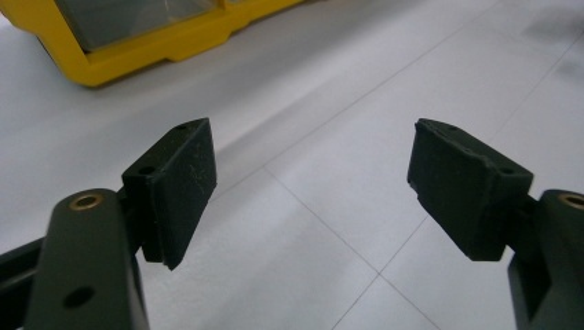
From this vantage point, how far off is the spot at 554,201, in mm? 71
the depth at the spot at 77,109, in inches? 8.4
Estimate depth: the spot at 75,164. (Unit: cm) 18.3
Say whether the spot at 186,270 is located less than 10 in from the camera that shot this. yes
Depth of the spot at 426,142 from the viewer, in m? 0.101
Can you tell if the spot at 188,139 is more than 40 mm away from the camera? yes
